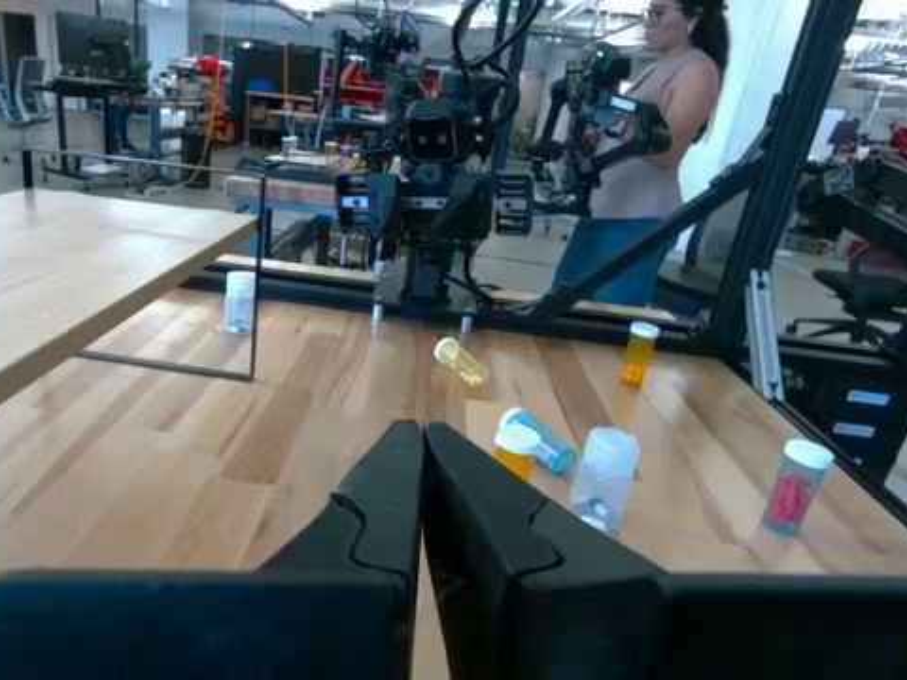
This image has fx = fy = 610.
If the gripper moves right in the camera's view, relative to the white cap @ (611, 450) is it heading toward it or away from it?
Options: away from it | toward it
toward it
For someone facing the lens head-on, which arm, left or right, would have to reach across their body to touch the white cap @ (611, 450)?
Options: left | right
right
